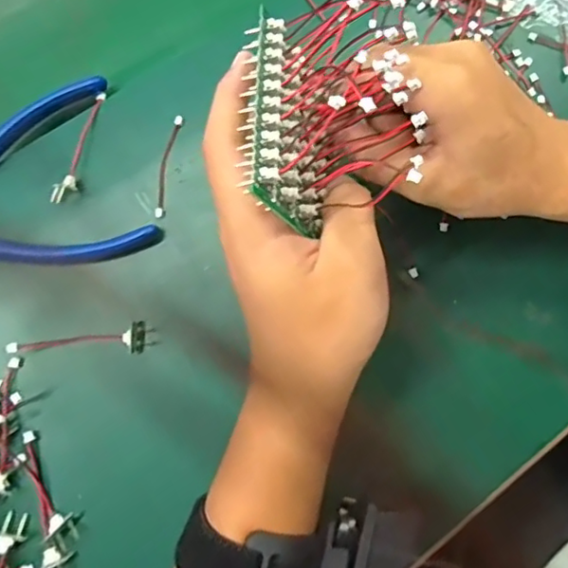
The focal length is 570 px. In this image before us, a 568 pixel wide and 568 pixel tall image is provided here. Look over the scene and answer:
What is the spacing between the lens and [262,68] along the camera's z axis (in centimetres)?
21.4

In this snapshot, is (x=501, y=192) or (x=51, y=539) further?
(x=51, y=539)

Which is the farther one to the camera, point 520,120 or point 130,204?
point 130,204

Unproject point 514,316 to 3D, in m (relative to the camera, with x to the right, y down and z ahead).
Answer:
(0.125, 0.017, 0.301)

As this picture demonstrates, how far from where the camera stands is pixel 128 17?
1.211 feet

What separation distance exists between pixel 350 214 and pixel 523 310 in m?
0.130

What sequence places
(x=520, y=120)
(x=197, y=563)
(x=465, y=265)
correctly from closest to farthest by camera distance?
1. (x=520, y=120)
2. (x=197, y=563)
3. (x=465, y=265)

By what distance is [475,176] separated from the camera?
234 mm

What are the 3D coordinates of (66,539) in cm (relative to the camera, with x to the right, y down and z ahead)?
(-9.4, 11.2, 32.1)

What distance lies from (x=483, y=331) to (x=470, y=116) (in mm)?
130

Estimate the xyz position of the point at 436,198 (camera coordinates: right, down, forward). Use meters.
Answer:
(0.069, -0.038, 0.247)

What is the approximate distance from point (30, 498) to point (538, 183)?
0.921 ft

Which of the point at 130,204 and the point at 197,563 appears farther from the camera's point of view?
the point at 130,204

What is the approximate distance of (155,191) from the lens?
1.093 ft

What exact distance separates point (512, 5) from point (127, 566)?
0.360 m

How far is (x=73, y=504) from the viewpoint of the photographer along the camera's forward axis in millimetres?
326

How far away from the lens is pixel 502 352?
0.983 feet

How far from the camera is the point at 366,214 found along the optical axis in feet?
0.772

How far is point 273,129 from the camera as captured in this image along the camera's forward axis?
209 millimetres

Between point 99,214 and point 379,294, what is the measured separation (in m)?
0.171

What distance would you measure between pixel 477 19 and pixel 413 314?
0.587 ft

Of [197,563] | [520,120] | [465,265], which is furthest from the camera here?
[465,265]

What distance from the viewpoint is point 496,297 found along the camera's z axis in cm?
30.3
